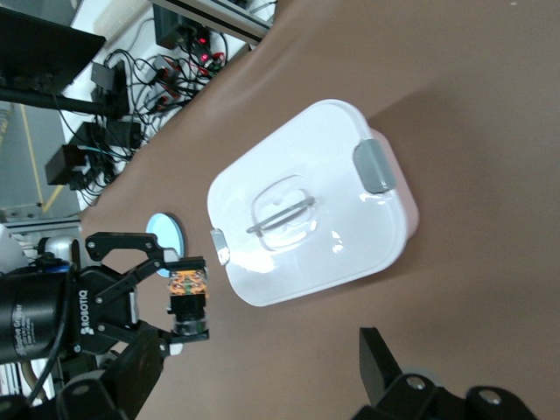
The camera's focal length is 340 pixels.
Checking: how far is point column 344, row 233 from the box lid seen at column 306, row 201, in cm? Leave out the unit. 7.0
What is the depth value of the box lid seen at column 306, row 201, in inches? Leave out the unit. 18.5
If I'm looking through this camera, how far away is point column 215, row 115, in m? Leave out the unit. 0.817
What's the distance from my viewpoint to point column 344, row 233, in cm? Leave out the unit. 43.8
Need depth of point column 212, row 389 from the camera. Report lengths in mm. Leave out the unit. 905
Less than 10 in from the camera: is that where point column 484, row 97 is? no
